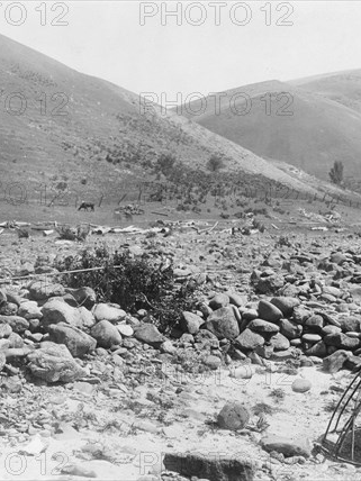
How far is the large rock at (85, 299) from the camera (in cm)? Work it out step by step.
Edges: (77, 288), (91, 308)
True size ~ 31.2 cm
Size in pixels = sqrt((91 - 77)**2 + (308 - 288)**2) = 24 px
Focal length ~ 620 px
Distance = focal length * true size / size in pixels = 620 * 31.2 / 24 = 806.0 cm
